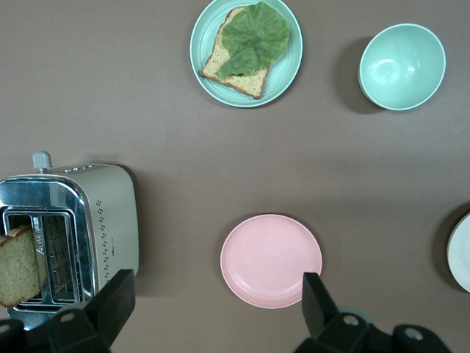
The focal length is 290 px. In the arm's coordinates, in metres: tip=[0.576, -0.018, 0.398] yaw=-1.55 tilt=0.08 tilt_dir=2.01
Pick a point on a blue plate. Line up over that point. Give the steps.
Blue plate: pixel (281, 75)
Going straight down, the gripper lands at: (246, 186)
Gap right in the image ≈ 0.068 m
Gap up in the image ≈ 0.205 m
Image right, in the arm's axes = (cos(yaw), sin(yaw)) = (cos(-1.55), sin(-1.55)) = (0.021, -1.000)
Image up, in the arm's axes = (-sin(yaw), cos(yaw)) = (1.000, 0.021)
Move = gap right · image right + gap up · image up = 0.068 · (0.021, -1.000) + 0.205 · (1.000, 0.021) = (0.206, -0.064) m
Goal = tip + move = (0.576, -0.018) + (0.206, -0.064) = (0.782, -0.082) m
Length of the move = √(0.206² + (-0.064)²) = 0.216 m
Lined up to begin with (within 0.02 m)? 0.216 ≥ 0.02, so no
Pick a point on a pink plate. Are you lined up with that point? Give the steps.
Pink plate: pixel (268, 251)
Going straight down, the gripper lands at: (246, 186)
Gap right in the image ≈ 0.041 m
Gap up in the image ≈ -0.133 m
Image right, in the arm's axes = (cos(yaw), sin(yaw)) = (cos(-1.55), sin(-1.55)) = (0.021, -1.000)
Image up, in the arm's axes = (-sin(yaw), cos(yaw)) = (1.000, 0.021)
Move = gap right · image right + gap up · image up = 0.041 · (0.021, -1.000) + (-0.133) · (1.000, 0.021) = (-0.132, -0.044) m
Goal = tip + move = (0.576, -0.018) + (-0.132, -0.044) = (0.444, -0.062) m
Length of the move = √((-0.132)² + (-0.044)²) = 0.139 m
Lined up (within 0.02 m)? 0.139 ≥ 0.02, so no
